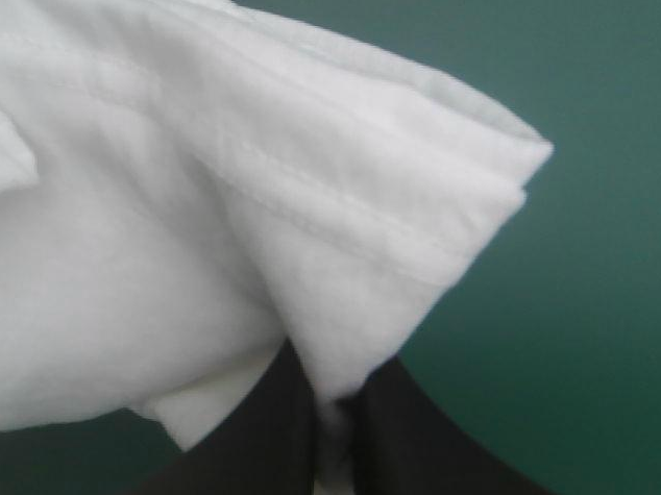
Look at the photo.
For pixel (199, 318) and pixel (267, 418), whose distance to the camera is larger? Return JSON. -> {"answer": "pixel (199, 318)"}
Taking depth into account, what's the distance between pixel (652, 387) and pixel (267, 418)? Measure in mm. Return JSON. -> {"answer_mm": 177}
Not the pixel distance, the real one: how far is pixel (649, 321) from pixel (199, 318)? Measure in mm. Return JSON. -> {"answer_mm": 162}
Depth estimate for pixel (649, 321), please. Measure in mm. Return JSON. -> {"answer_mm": 192}
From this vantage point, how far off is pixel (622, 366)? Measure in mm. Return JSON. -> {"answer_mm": 196}
